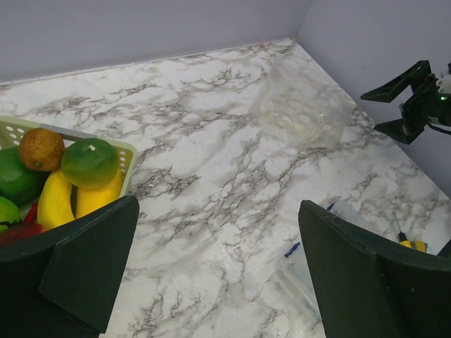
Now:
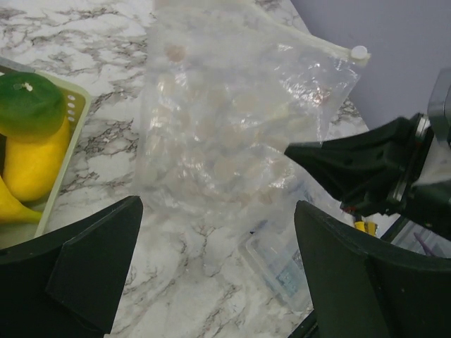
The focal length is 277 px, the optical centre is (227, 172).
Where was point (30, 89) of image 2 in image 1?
[93, 149]
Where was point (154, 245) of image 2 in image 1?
[196, 272]
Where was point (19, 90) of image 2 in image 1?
[86, 151]
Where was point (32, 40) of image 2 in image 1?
[94, 116]
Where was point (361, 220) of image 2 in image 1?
[407, 239]
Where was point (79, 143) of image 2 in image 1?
[130, 189]
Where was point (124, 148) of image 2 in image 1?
[166, 190]
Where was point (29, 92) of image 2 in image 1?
[92, 151]
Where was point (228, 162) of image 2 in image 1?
[259, 194]
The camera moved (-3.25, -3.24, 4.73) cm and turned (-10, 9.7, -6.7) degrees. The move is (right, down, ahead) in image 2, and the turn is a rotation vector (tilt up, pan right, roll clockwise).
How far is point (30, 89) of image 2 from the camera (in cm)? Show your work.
Match in image 1: (93, 149)
Lens distortion: small
Corrected for the turn = (93, 149) rotated by (10, -9.7, 6.7) degrees = (30, 73)
Disparity in y = 73 - 89 = -16 px
Pixels from centre = 73 - 172 = -99 px
Depth = (focal length * move down - pixels from centre * move ahead) / disparity = (277 * (-3.24) - (-99) * 4.73) / (-16) = (-897.48 - (-468.27)) / (-16) = -429.21 / (-16) = 26.8 cm
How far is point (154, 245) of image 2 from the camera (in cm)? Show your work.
Match in image 1: (196, 272)
Lens distortion: small
Corrected for the turn = (196, 272) rotated by (10, -9.7, 6.7) degrees = (141, 216)
Disparity in y = 216 - 245 = -29 px
Pixels from centre = 216 - 172 = 44 px
Depth = (focal length * move down - pixels from centre * move ahead) / disparity = (277 * (-3.24) - 44 * 4.73) / (-29) = (-897.48 - 208.12) / (-29) = -1105.6 / (-29) = 38.1 cm
